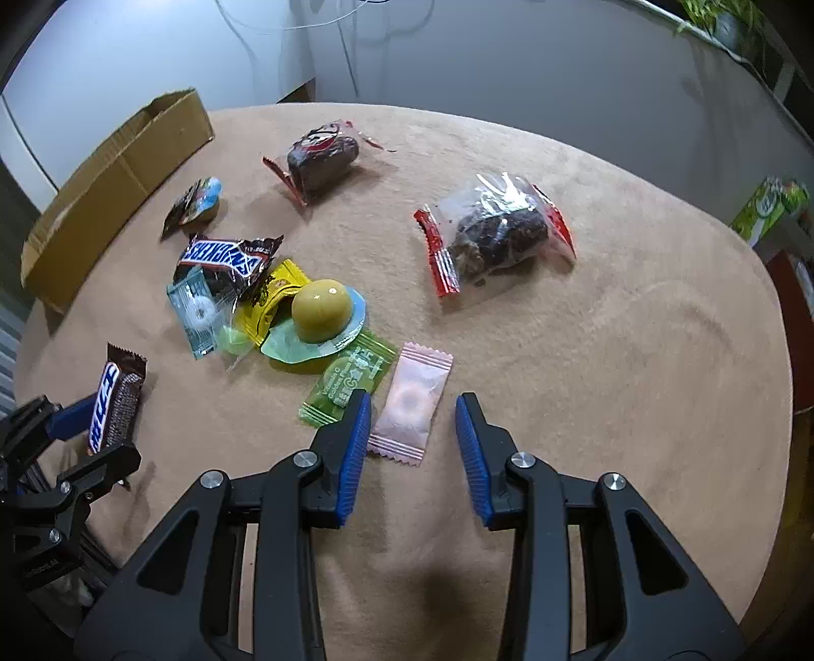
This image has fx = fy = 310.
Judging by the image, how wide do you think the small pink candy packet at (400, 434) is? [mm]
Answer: 20
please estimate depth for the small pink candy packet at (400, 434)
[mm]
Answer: 121
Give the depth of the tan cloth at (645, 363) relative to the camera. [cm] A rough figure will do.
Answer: 13
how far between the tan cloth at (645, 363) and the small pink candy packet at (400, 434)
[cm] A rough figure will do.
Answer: 13
